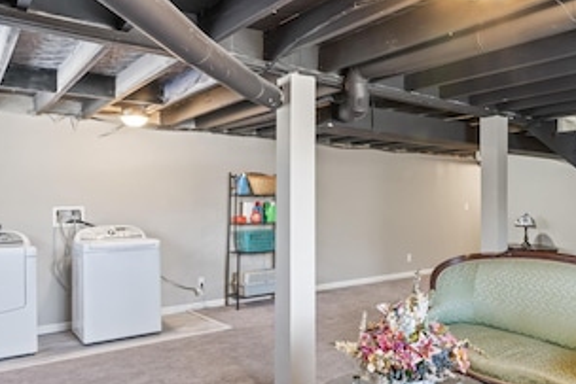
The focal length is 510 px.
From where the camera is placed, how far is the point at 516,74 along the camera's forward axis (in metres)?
3.35

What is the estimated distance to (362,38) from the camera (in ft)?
9.79

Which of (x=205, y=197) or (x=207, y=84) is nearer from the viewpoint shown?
(x=207, y=84)

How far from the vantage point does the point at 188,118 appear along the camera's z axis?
5.25m

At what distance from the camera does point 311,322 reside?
3.32m

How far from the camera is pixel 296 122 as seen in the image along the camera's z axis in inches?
129

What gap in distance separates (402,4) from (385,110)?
306 cm

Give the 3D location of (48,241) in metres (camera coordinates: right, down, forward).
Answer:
(-2.23, 0.48, 5.58)

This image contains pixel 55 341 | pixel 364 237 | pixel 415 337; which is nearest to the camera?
pixel 415 337

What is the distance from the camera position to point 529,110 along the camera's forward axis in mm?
4383

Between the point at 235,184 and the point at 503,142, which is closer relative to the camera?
the point at 503,142

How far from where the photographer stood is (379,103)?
4835mm

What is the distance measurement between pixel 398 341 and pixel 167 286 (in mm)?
4298

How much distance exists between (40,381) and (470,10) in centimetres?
391

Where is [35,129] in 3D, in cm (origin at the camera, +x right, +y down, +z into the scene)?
(-232, -60, 551)

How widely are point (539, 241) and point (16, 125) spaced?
6056 millimetres

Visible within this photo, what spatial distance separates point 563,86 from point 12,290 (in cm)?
475

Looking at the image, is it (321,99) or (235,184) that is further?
(235,184)

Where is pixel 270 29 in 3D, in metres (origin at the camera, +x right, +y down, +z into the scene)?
(-0.07, -0.98, 3.12)

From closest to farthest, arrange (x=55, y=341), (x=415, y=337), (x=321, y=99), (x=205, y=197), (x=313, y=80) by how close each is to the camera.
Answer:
1. (x=415, y=337)
2. (x=313, y=80)
3. (x=321, y=99)
4. (x=55, y=341)
5. (x=205, y=197)

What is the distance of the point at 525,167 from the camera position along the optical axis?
22.1 ft

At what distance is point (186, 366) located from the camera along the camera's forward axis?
426cm

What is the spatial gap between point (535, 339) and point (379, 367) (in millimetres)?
1513
